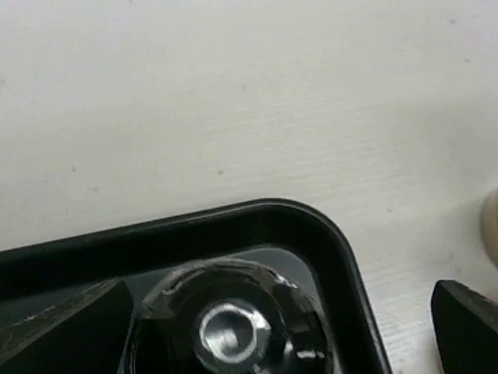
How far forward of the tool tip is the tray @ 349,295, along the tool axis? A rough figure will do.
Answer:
~5cm
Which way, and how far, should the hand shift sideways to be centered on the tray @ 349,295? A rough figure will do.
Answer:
3cm right
